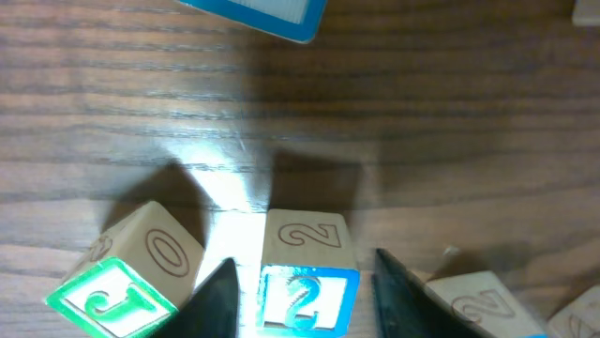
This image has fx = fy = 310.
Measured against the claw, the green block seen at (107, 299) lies left.
